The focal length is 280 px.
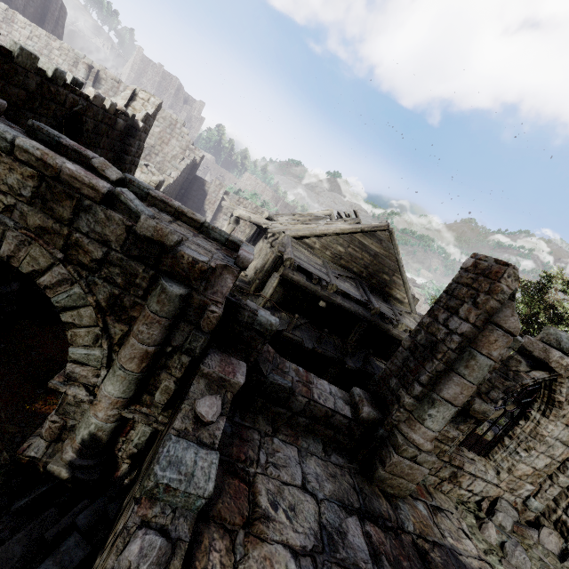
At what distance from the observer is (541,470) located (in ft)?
25.0

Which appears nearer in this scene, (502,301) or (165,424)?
(165,424)

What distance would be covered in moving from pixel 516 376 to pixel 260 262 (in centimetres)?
1101

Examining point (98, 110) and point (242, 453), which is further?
point (98, 110)

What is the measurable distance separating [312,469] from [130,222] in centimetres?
553

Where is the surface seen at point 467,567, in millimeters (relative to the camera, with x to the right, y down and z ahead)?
(3617, 5606, 5633)

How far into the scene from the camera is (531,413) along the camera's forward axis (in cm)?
744

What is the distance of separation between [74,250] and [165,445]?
2918mm

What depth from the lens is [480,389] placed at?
7.15 meters

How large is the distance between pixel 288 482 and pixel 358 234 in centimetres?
1132

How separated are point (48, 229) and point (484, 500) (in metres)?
11.3

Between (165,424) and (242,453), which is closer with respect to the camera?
(165,424)

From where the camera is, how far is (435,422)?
6.04 metres

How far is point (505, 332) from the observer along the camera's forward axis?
19.3 ft

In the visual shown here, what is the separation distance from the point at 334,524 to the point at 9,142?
24.0ft

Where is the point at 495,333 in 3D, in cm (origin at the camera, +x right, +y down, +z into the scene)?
(420, 98, 566)

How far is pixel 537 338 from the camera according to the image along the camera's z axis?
721 centimetres

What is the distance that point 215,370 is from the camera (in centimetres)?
464

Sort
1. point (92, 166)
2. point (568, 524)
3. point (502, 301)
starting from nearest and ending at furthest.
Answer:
point (92, 166) < point (502, 301) < point (568, 524)

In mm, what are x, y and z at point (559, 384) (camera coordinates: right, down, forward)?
(6623, 2407, 6848)

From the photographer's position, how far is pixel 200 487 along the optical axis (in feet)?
10.8

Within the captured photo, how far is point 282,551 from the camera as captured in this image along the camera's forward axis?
13.0 ft

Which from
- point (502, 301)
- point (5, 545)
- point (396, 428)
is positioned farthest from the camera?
point (396, 428)
